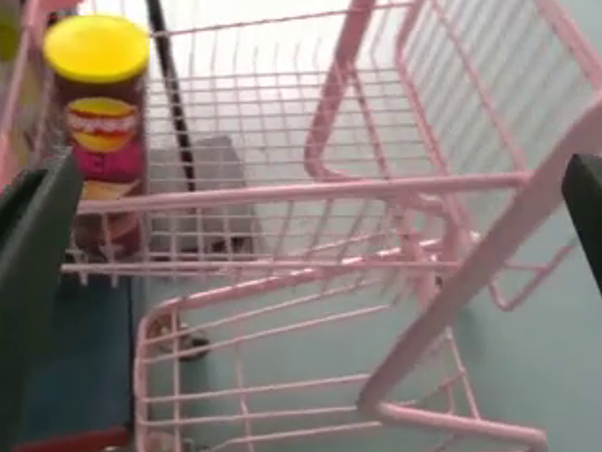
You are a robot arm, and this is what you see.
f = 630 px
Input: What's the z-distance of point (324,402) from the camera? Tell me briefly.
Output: From the lens, point (324,402) is about 110.2cm away.
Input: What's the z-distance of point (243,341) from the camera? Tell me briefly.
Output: From the lens, point (243,341) is about 112.6cm away.
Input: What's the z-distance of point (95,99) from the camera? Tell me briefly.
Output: From the lens, point (95,99) is about 40.2cm away.
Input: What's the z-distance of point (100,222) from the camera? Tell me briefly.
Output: From the lens, point (100,222) is about 49.2cm away.
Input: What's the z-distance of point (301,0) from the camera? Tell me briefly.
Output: From the lens, point (301,0) is about 191.2cm away.
